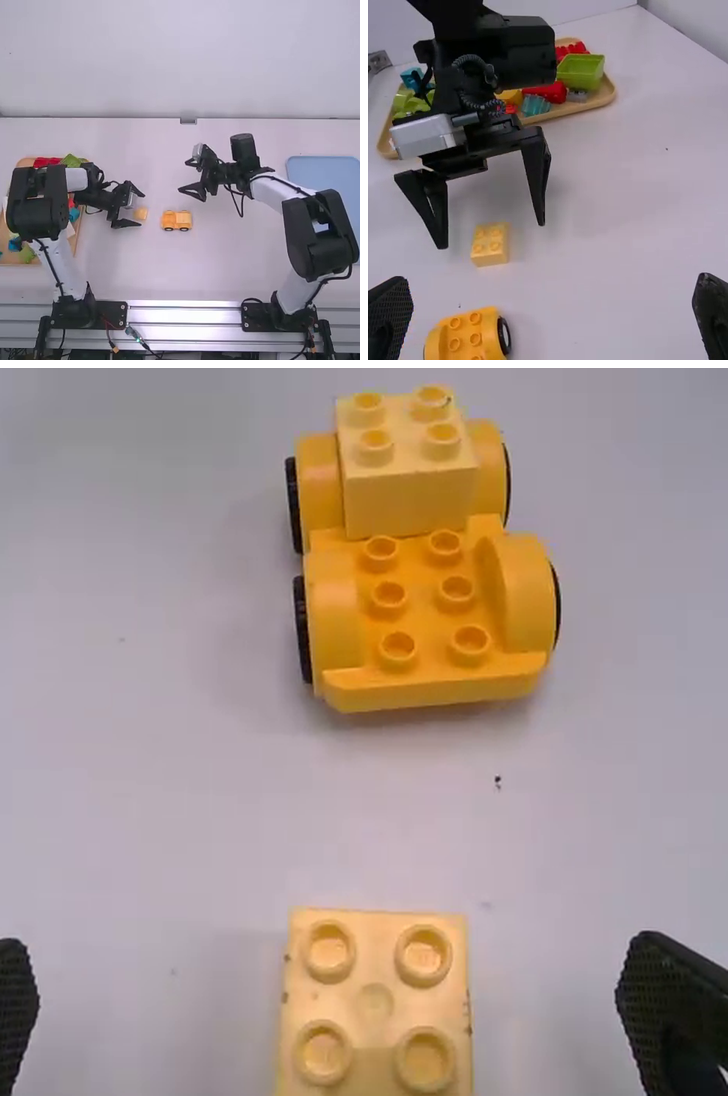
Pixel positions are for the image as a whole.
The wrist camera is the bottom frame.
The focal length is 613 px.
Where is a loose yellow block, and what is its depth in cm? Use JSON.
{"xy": [373, 1033], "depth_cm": 9.9}
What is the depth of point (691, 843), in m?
0.134
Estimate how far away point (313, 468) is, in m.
0.158
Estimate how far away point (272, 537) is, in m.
0.190
